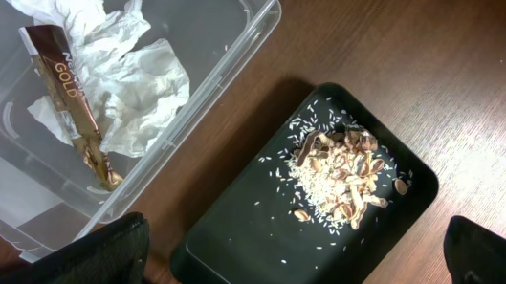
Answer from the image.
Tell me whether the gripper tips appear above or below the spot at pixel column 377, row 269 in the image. Above.
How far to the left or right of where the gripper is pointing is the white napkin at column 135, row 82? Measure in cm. Left 16.9 cm.
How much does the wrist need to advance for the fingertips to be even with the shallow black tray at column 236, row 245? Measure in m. 0.199 m.
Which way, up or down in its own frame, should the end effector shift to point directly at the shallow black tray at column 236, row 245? Down.
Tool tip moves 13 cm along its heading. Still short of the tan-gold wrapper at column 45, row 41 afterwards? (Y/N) Y.
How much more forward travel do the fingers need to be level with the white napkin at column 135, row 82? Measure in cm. 23.7 cm.
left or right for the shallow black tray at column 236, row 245 Left.
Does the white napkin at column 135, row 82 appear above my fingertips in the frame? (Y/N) Y.
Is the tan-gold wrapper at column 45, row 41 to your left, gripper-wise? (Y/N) Y.
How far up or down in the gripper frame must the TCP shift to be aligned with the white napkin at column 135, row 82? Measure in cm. Down 3.1 cm.
